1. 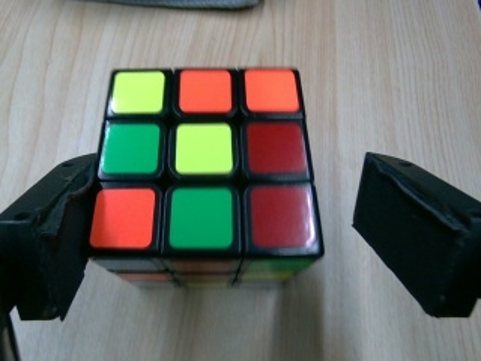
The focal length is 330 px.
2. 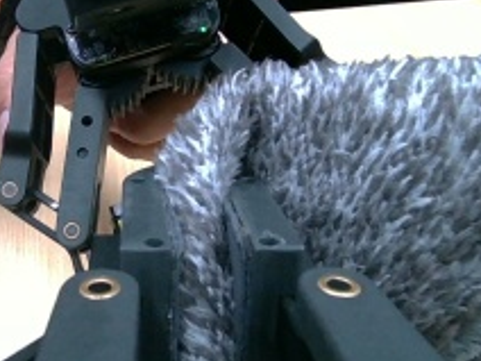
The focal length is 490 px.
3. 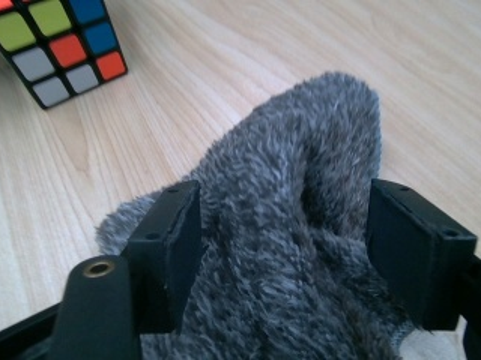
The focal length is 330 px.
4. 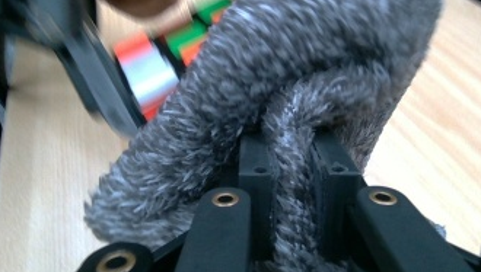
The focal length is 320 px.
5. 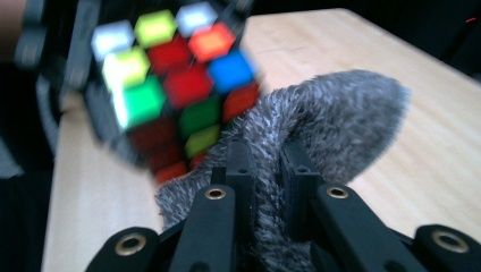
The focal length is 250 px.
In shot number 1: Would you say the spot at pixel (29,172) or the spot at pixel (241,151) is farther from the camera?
That's the spot at pixel (29,172).
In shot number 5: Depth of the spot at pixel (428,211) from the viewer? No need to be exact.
The camera is 229 mm from the spot at pixel (428,211).
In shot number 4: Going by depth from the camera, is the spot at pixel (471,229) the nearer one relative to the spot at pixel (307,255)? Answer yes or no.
no
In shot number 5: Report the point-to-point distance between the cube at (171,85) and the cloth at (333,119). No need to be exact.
That's roughly 66 mm.
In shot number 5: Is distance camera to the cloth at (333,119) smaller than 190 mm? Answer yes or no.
yes
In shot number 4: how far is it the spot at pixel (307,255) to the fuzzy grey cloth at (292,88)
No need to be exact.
Somewhere around 42 mm.
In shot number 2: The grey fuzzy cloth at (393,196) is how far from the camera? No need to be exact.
Roughly 96 mm from the viewpoint.
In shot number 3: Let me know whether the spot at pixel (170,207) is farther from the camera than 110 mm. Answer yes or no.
no
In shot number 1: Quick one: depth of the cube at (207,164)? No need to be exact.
79 mm.
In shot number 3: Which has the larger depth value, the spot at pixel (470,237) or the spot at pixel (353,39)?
I think the spot at pixel (353,39).
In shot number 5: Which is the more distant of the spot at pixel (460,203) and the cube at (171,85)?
The spot at pixel (460,203) lies farther out.
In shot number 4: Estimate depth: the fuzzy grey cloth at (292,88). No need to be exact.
The fuzzy grey cloth at (292,88) sits about 81 mm away.
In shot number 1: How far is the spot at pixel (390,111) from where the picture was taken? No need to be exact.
Its depth is about 164 mm.
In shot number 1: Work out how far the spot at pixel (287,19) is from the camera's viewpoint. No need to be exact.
189 mm or so.
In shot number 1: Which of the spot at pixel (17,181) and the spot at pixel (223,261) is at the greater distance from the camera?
The spot at pixel (17,181) is further away.
